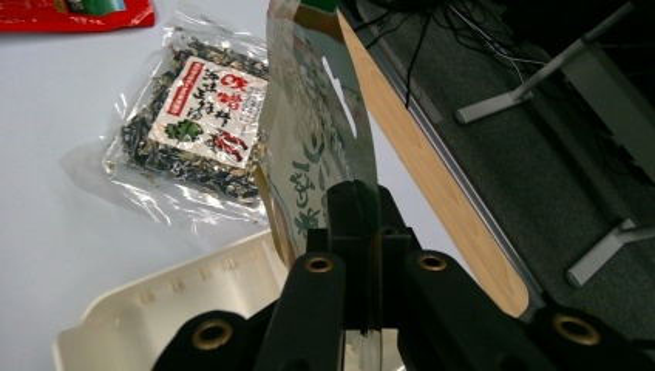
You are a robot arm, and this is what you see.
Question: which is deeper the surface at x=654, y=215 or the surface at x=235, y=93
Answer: surface at x=654, y=215

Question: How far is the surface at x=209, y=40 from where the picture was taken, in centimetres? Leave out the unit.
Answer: 40.1

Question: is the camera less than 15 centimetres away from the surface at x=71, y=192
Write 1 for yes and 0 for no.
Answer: 0

